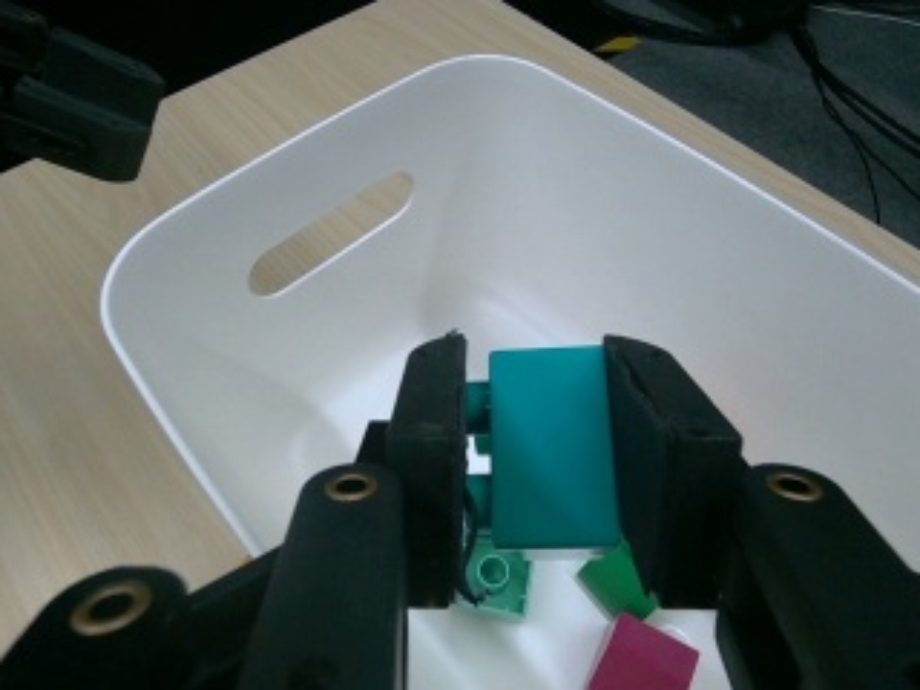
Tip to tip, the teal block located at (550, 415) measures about 30 mm.
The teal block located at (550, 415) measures 18 mm across.
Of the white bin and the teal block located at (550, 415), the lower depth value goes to the teal block.
